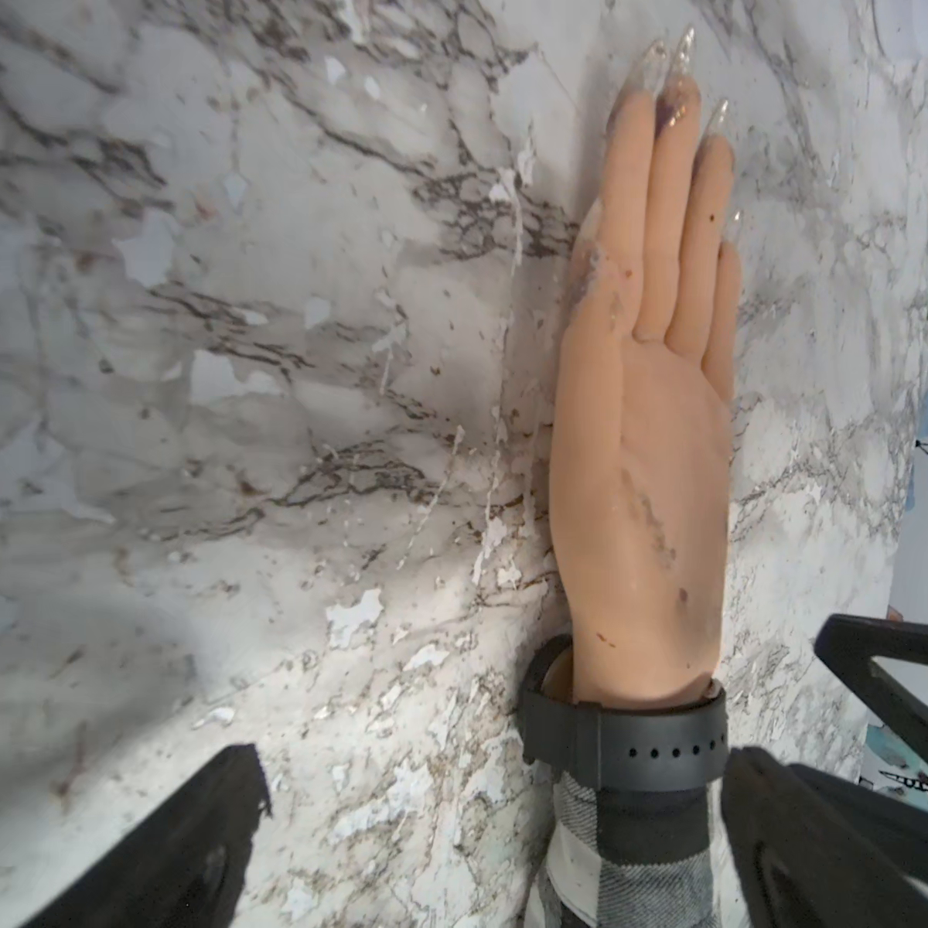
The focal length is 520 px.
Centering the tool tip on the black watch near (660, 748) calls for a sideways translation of 0.05 m right.
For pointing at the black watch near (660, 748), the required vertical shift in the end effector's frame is down.
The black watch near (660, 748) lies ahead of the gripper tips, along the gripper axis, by 0.04 m.
